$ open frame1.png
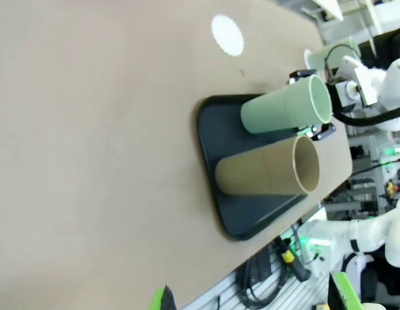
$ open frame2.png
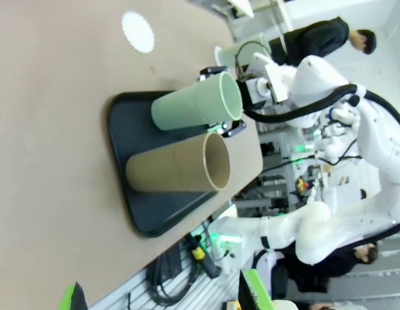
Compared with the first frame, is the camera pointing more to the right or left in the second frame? right
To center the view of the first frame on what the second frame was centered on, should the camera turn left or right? right
